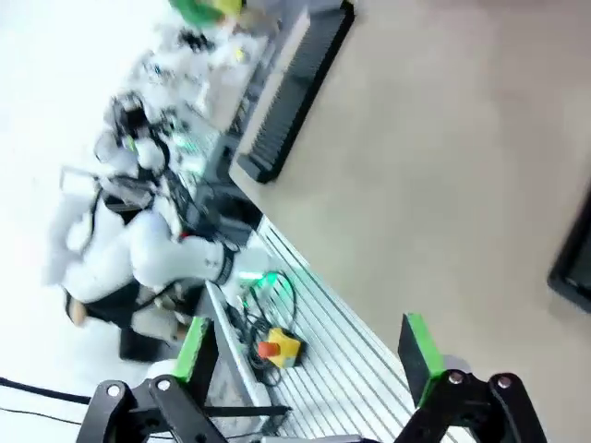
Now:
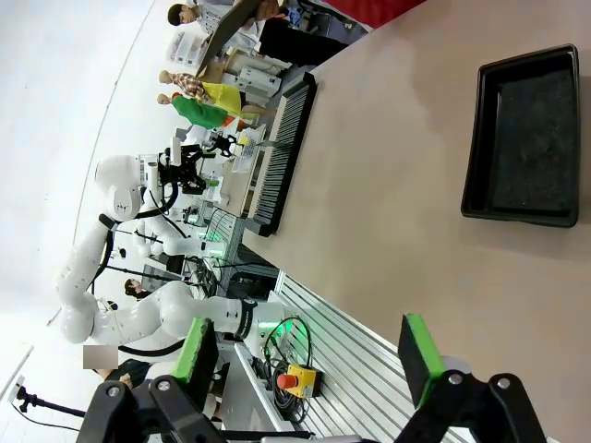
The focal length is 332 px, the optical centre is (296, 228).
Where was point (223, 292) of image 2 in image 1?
[197, 212]
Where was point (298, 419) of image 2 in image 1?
[273, 383]
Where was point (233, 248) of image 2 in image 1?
[212, 166]
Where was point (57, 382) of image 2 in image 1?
[18, 290]
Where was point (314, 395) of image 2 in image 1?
[294, 365]
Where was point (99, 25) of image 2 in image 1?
out of view
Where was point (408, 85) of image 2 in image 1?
[496, 67]
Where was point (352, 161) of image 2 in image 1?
[397, 133]
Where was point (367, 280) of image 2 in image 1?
[399, 294]
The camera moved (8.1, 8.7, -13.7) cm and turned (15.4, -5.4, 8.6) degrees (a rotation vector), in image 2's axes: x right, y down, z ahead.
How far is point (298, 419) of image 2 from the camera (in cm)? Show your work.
Match in image 1: (273, 383)
Lens distortion: too large to triangulate
Depth by eye ≈ 83.9 cm
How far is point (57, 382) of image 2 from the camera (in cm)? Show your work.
Match in image 1: (18, 290)
Lens distortion: too large to triangulate
Depth by eye ≈ 262.7 cm
